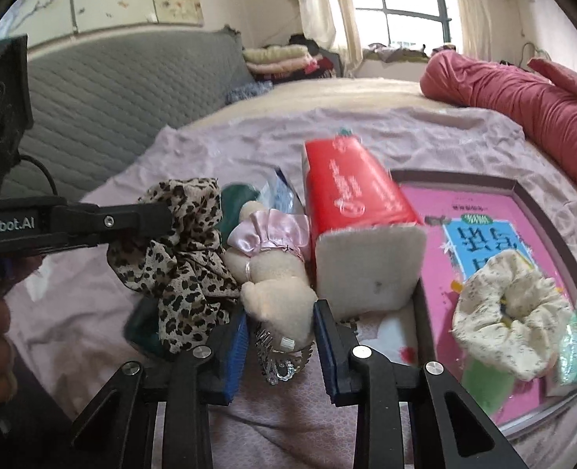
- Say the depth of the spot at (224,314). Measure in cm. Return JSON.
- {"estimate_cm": 12}
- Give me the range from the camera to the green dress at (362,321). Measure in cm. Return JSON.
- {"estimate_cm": null}
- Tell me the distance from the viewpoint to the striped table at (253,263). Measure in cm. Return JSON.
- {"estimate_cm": null}
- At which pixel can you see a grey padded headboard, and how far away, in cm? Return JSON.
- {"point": [111, 92], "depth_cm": 55}
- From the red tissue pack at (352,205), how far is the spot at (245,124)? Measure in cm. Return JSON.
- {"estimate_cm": 58}
